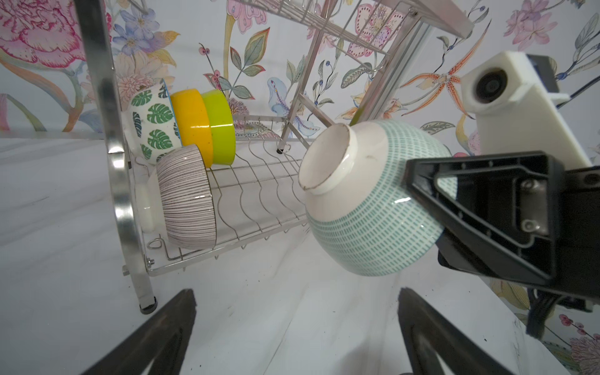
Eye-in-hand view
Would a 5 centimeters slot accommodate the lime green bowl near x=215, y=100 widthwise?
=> Yes.
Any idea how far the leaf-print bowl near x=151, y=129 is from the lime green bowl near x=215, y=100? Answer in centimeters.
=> 9.0 centimeters.
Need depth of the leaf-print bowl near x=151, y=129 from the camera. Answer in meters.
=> 0.246 meters.
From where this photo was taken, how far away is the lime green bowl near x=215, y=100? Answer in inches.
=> 11.7 inches.
